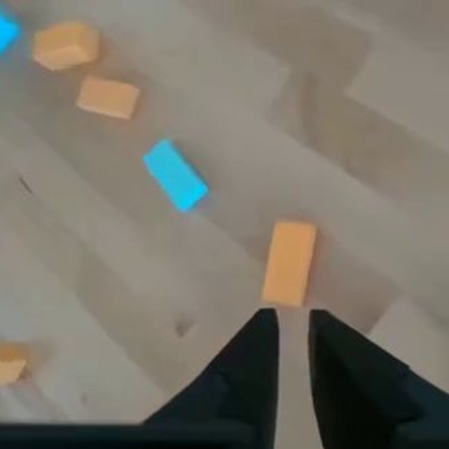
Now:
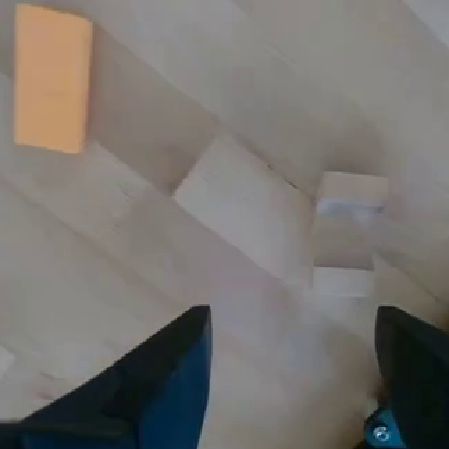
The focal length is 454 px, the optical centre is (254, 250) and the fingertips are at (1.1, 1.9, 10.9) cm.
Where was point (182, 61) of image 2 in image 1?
[374, 249]
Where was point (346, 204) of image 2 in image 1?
out of view
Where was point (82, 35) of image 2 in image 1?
[311, 234]
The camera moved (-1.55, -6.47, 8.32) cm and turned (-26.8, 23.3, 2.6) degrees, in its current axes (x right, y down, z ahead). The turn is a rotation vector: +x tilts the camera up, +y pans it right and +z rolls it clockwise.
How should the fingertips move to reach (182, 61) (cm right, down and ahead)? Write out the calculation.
Same point in image 1: (374, 249)
Lens distortion: small
Corrected for the turn = (374, 249) rotated by (26.8, -23.3, -2.6) degrees = (180, 17)
Parallax in y = 17 − 61 = -44 px
Pixels from centre = 17 − 250 = -233 px
Depth = (focal length × move down − pixels from centre × move ahead) / parallax = (454 × (-6.47) − (-233) × 8.32) / (-44) = (-2937.38 − (-1938.56)) / (-44) = -998.82 / (-44) = 22.7 cm
Right of the camera = (x − centre x) × depth / focal length = (182 − 254) × 22.7 / 454 = -3.6 cm
Down from the camera = (y − centre y) × depth / focal length = (61 − 250) × 22.7 / 454 = -9.5 cm
Offset = (right, down, depth) − fingertips = (-3.6, -9.5, 22.7) − (1.1, 1.9, 10.9) = (-4.7, -11.4, 11.8) cm
Between the fingers? no
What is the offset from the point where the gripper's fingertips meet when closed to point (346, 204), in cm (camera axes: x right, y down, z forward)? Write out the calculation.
Same point in image 1: out of view, so can't triangulate
Depth ≈ 24.1 cm
Right of the camera = (x − centre x) × depth / focal length = (346 − 254) × 24.1 / 454 = 4.9 cm
Down from the camera = (y − centre y) × depth / focal length = (204 − 250) × 24.1 / 454 = -2.4 cm
Offset = (right, down, depth) − fingertips = (4.9, -2.4, 24.1) − (1.1, 1.9, 10.9) = (3.8, -4.3, 13.2) cm
Between the fingers? no
